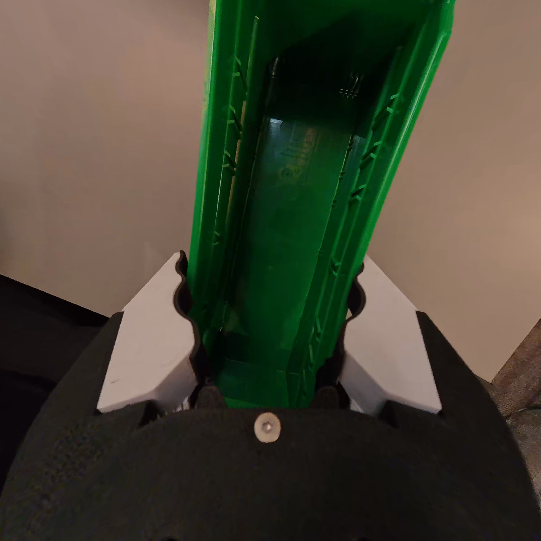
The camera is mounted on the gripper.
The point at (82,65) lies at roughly 26.9cm from the camera.
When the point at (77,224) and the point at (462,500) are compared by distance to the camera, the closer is the point at (462,500).
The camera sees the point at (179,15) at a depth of 25.3cm.
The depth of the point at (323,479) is 4.2cm.
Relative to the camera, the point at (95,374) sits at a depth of 6.3cm.
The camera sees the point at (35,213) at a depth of 31.4cm.
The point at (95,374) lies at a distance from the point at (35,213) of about 38.9cm.
